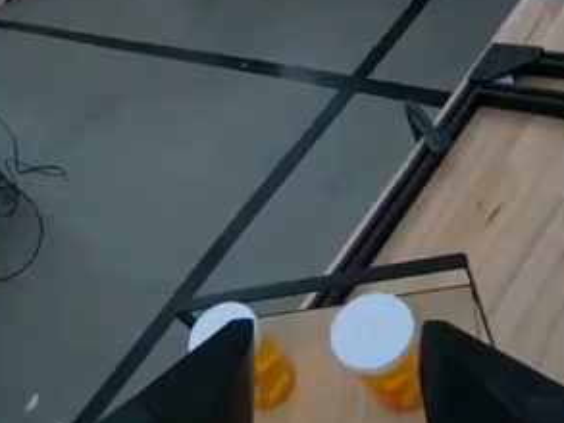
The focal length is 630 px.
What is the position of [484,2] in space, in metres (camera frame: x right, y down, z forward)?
(0.727, -0.748, 2.265)

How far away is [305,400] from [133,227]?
1933mm

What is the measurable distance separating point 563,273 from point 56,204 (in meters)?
2.31

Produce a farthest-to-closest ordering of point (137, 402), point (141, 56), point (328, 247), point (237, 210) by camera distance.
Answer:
1. point (141, 56)
2. point (237, 210)
3. point (328, 247)
4. point (137, 402)

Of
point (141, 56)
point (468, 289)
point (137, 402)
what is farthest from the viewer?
point (141, 56)

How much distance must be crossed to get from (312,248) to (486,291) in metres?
1.28

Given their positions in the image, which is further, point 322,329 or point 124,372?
point 124,372

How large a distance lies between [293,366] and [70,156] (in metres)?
2.52

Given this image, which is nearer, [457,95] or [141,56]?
[457,95]

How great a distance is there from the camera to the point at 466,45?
2.16 metres

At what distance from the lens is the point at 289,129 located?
222.9cm

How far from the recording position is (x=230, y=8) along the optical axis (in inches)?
119.54

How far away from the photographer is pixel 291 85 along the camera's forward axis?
94.57 inches

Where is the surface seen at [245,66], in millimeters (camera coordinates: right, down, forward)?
(-152, -605, 2646)

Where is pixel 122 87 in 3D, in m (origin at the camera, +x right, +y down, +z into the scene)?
(-0.745, -0.577, 2.952)

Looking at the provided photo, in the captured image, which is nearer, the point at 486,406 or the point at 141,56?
the point at 486,406

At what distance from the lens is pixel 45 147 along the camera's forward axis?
113.23 inches

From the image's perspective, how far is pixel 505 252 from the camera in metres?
0.56

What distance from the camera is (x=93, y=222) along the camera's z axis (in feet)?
7.73

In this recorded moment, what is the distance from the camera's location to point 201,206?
2.16 meters

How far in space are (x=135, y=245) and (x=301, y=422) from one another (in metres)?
1.86

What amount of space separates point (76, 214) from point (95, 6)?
179.0cm

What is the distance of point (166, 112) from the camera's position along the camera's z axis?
264.6cm
